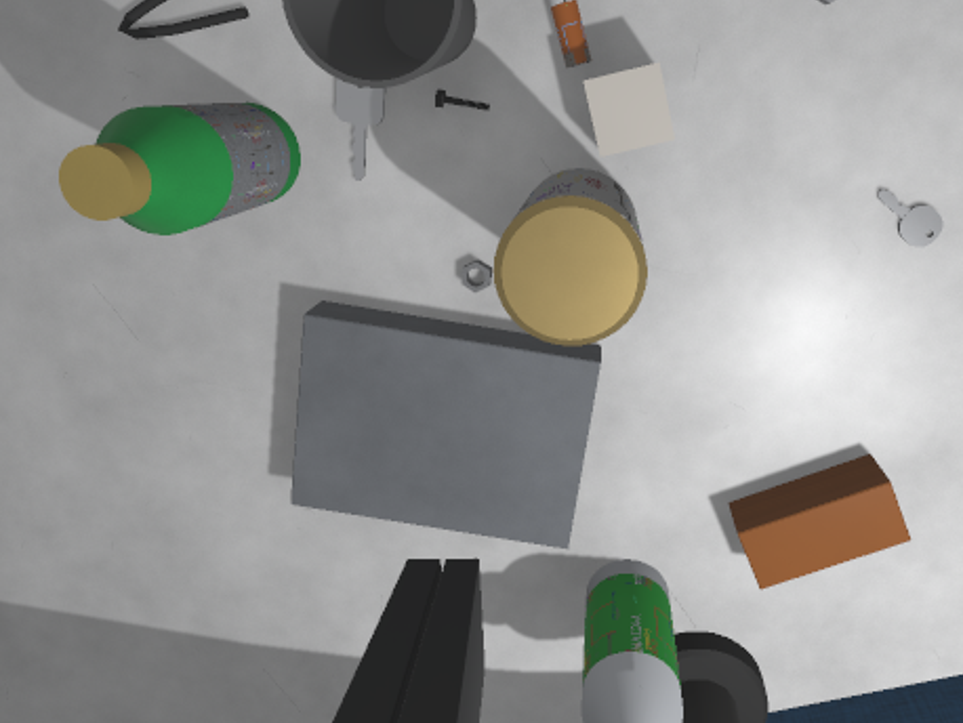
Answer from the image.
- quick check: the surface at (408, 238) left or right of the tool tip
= left
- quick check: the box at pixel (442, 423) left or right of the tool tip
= left
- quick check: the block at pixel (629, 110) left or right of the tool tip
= right
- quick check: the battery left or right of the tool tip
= right
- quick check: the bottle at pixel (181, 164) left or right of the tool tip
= left
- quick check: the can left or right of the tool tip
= right
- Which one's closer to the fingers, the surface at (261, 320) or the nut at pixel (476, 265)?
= nut at pixel (476, 265)
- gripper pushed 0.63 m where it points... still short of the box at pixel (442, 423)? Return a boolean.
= false
